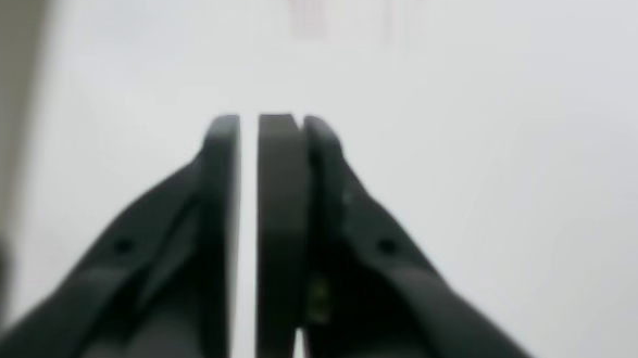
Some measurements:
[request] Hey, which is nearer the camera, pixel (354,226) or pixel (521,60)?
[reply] pixel (354,226)
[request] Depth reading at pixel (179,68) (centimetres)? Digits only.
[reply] 32.7
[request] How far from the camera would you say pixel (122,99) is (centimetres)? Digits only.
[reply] 33.2
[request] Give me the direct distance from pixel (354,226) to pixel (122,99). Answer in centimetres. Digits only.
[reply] 27.4
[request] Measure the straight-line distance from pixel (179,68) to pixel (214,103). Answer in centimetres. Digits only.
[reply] 2.9
